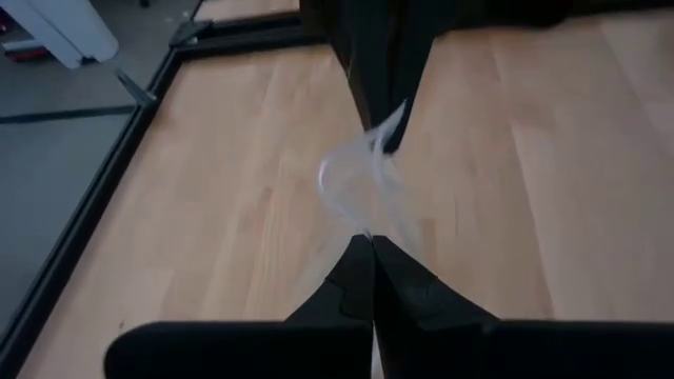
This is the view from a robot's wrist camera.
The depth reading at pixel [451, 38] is 47 cm.
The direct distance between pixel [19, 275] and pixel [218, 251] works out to 160 cm.
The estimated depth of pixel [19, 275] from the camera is 139 cm.
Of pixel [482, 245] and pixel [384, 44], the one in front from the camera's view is pixel [384, 44].
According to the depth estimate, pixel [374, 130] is 13 cm from the camera.
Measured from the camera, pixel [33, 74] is 227 cm away.
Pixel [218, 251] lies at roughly 35 cm from the camera.
